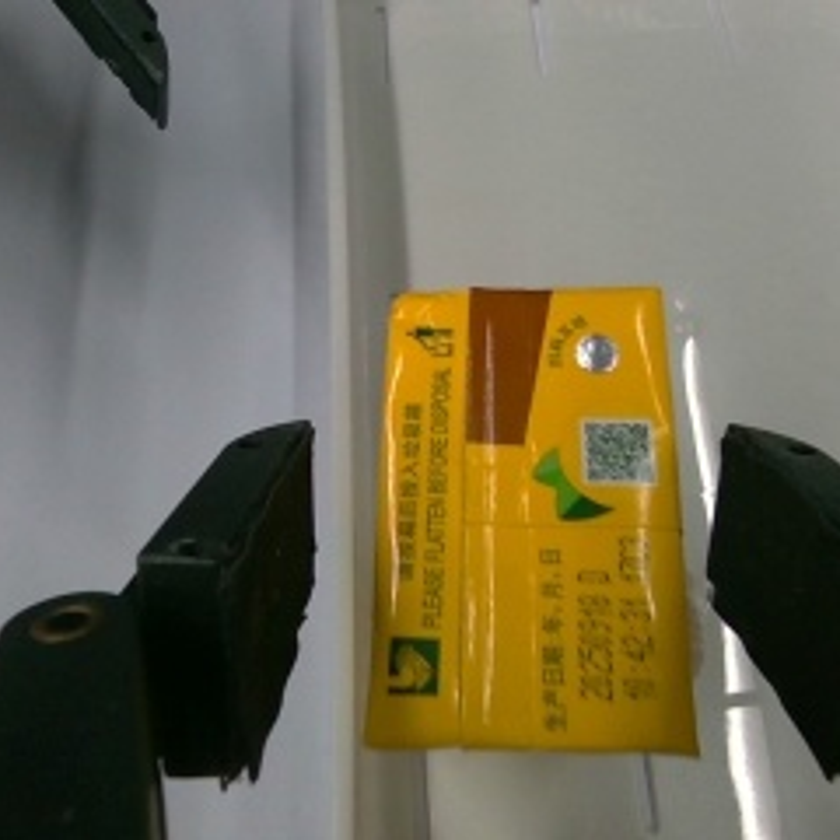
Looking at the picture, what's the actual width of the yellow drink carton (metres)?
~0.039 meters.
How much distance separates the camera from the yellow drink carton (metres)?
~0.099 meters.
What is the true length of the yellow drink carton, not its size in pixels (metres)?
~0.062 meters.
